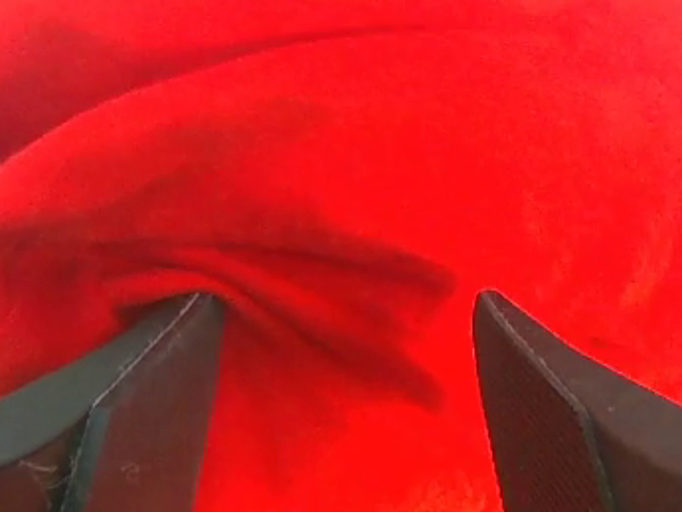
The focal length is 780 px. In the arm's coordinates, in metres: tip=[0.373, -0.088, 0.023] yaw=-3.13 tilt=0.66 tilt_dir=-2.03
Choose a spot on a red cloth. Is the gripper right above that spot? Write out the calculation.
Red cloth: pixel (358, 42)
Where the gripper would land: (333, 300)
Error right in the image ≈ 0.006 m
Error up in the image ≈ 0.049 m
Image right, in the arm's axes = (cos(yaw), sin(yaw)) = (cos(-3.13), sin(-3.13)) = (-1.000, -0.012)
Image up, in the arm's axes = (-sin(yaw), cos(yaw)) = (0.012, -1.000)
Move = error right × image right + error up × image up = 0.006 × (-1.000, -0.012) + 0.049 × (0.012, -1.000) = (-0.005, -0.049) m
Goal = tip + move = (0.373, -0.088) + (-0.005, -0.049) = (0.368, -0.137) m
Distance to move = √((-0.005)² + (-0.049)²) = 0.049 m
Lined up (within 0.02 m)? 0.049 ≥ 0.02, so no
